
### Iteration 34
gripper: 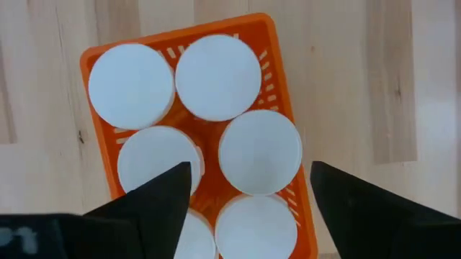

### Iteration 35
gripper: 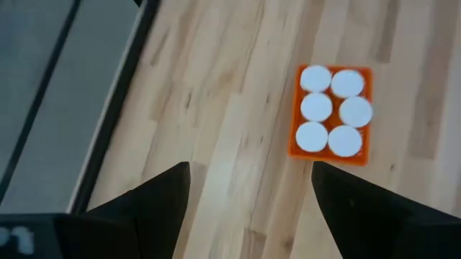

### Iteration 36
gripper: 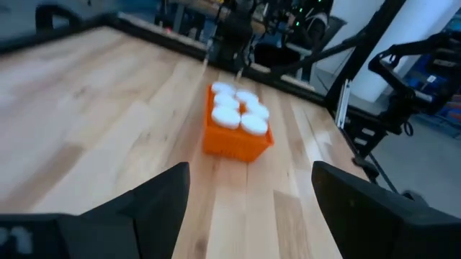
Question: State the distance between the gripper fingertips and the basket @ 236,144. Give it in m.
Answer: 0.248

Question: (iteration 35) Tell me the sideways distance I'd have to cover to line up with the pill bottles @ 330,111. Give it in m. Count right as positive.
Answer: +0.133

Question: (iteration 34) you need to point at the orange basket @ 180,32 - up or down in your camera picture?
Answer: up

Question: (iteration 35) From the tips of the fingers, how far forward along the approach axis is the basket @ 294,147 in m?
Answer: 0.233

